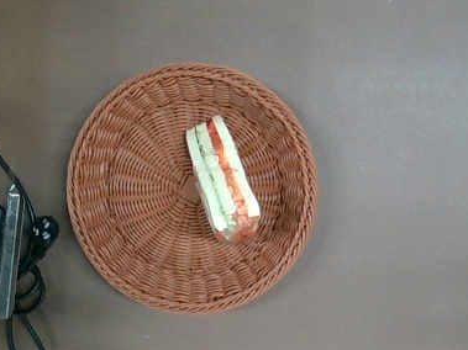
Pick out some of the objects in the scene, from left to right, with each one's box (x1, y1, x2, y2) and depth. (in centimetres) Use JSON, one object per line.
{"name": "round wicker tray", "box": [67, 64, 317, 313], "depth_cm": 60.2}
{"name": "wrapped sandwich", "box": [186, 116, 261, 242], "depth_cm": 48.5}

